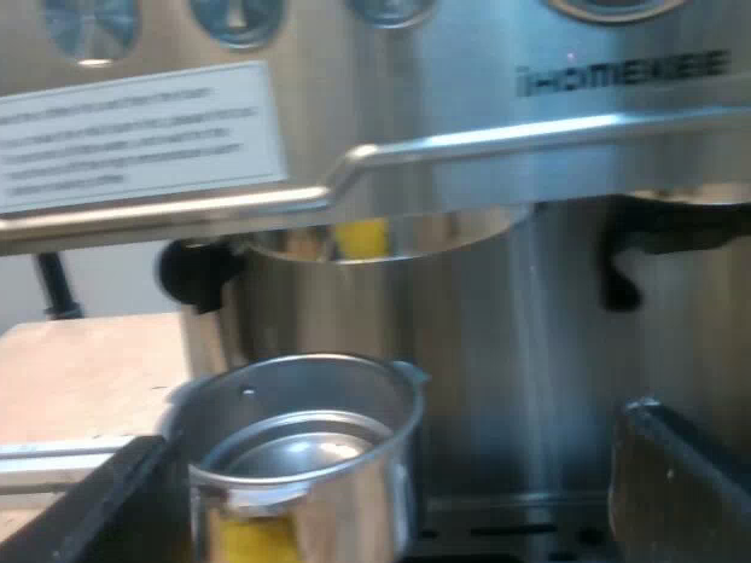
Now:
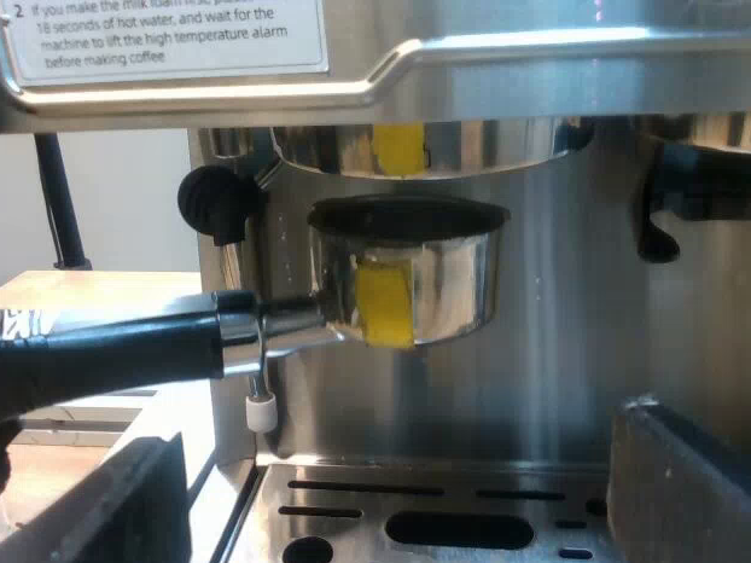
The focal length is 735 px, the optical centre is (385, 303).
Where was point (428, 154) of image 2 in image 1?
[388, 240]
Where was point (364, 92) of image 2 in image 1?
[319, 196]
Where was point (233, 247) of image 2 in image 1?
[213, 314]
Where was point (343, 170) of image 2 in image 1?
[308, 259]
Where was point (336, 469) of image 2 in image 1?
hidden
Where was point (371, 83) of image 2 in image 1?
[326, 188]
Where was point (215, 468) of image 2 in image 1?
hidden
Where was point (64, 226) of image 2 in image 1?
[49, 274]
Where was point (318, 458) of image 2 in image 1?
hidden
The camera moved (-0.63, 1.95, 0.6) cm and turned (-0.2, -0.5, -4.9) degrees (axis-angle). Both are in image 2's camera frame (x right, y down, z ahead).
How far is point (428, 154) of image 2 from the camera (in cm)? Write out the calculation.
In image 1: (388, 240)
Lens distortion: small
Corrected for the turn = (388, 240) rotated by (0.2, 0.5, 4.9) degrees = (400, 238)
Disparity in y = 238 - 154 = 84 px
Pixels from centre = 238 - 303 = -65 px
Depth = (focal length * move down - pixels from centre * move ahead) / disparity = (735 * 1.95 - (-65) * 0.6) / 84 = (1433.25 - (-39)) / 84 = 1472.25 / 84 = 17.5 cm
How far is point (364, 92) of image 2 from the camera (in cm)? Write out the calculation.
In image 1: (319, 196)
Lens distortion: small
Corrected for the turn = (319, 196) rotated by (0.2, 0.5, 4.9) degrees = (335, 188)
Disparity in y = 188 - 92 = 96 px
Pixels from centre = 188 - 303 = -115 px
Depth = (focal length * move down - pixels from centre * move ahead) / disparity = (735 * 1.95 - (-115) * 0.6) / 96 = (1433.25 - (-69)) / 96 = 1502.25 / 96 = 15.6 cm
